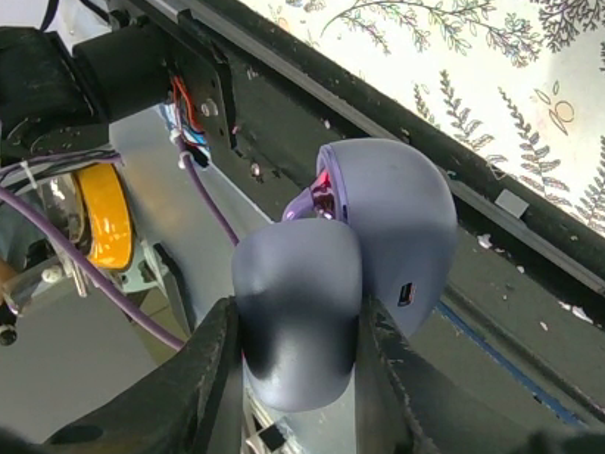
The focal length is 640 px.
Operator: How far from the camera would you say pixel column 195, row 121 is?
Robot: 49.8 centimetres
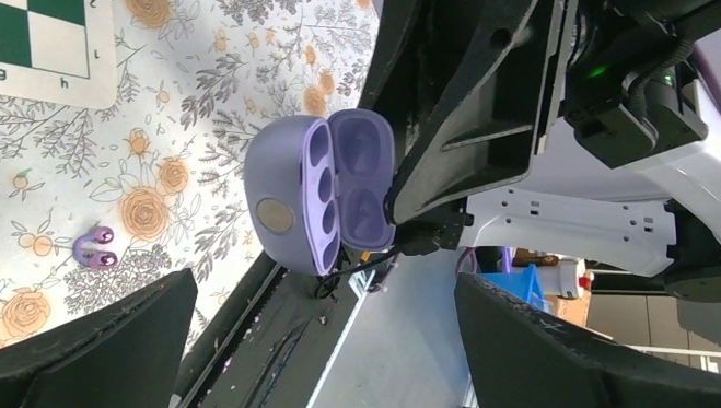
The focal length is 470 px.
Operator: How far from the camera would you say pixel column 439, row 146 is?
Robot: 18.6 centimetres
